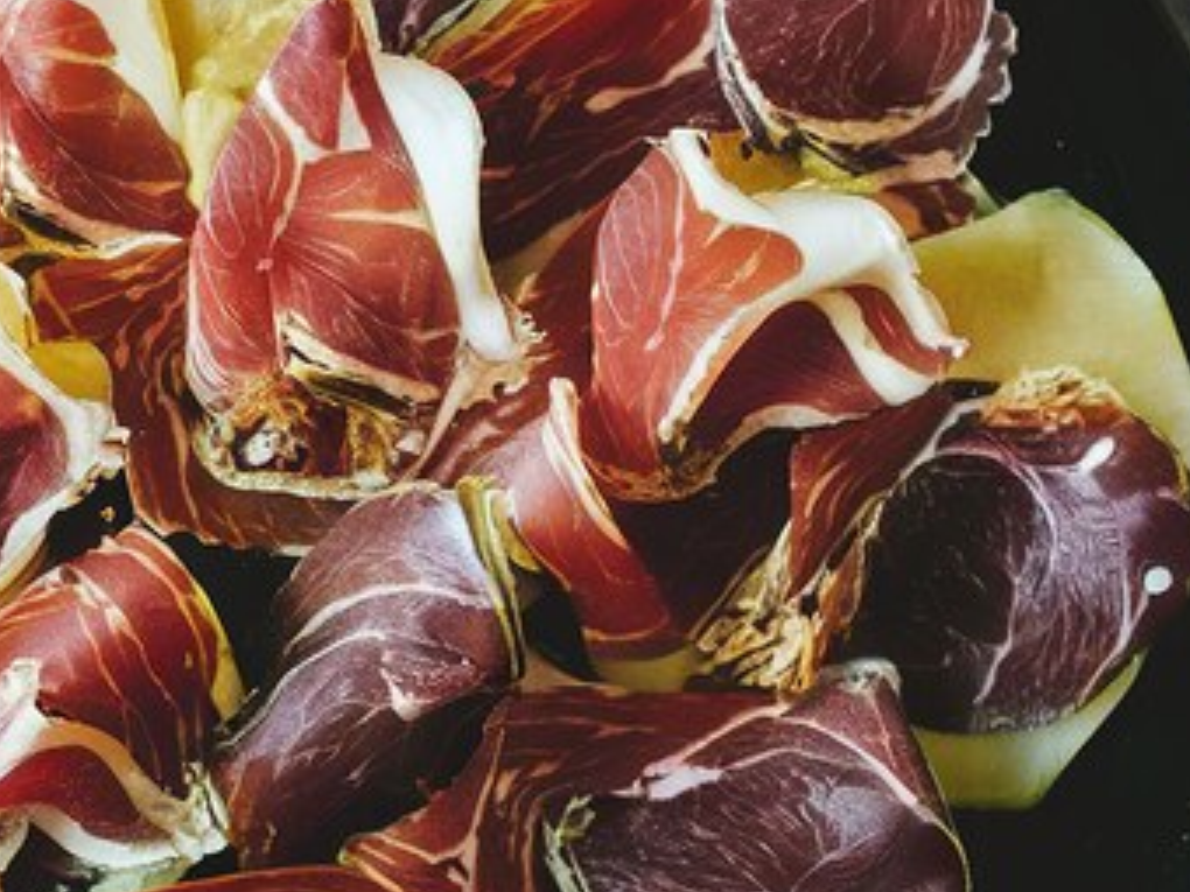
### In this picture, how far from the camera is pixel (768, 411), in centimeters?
approximately 51.4 centimeters

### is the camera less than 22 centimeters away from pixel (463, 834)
no

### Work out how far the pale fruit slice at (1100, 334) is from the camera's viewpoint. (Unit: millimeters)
approximately 535 millimeters

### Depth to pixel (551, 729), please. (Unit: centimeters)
approximately 52.2 centimeters

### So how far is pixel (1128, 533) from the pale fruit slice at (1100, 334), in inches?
approximately 1.3 inches

